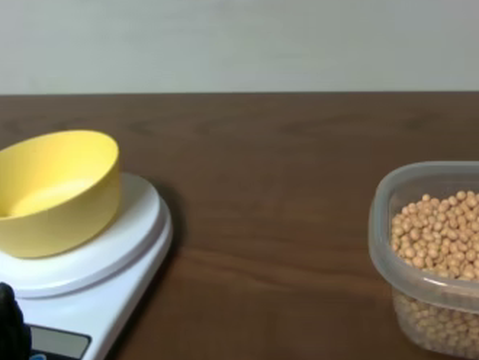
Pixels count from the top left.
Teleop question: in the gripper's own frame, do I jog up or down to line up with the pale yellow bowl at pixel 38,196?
down
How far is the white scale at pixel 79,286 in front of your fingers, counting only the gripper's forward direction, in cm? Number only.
17.4
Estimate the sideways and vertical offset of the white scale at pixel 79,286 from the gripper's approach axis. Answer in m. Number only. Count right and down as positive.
-0.113, 0.127
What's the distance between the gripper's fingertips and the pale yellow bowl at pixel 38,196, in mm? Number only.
334
